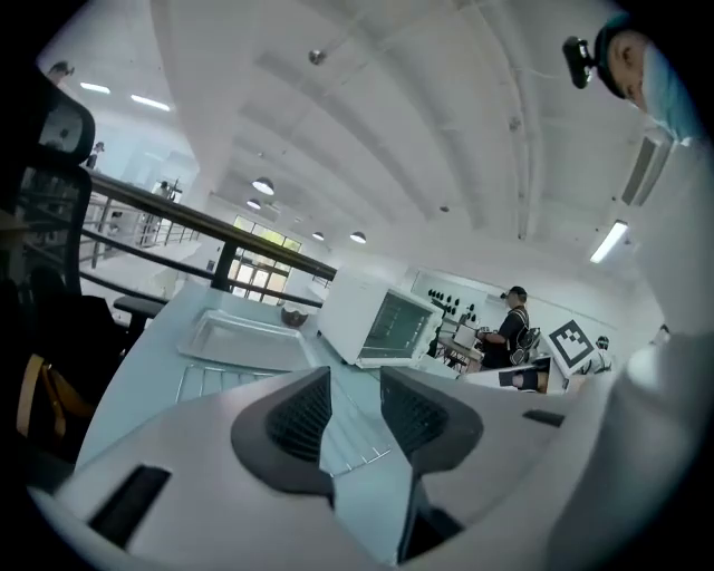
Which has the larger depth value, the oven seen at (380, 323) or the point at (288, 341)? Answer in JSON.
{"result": "oven seen at (380, 323)"}
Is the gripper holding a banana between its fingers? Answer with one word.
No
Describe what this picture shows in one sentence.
A fisheye view past two dark gripper fingers shows a pale table with a small white oven, a metal tray, a wire rack and a small bowl, in a large white room with people in the background.
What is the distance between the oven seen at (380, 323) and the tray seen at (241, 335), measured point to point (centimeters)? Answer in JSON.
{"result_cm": 61.9}
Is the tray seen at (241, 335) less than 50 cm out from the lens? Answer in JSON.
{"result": true}
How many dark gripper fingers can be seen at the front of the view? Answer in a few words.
Two fingers
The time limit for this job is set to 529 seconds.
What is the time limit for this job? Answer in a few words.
529 seconds
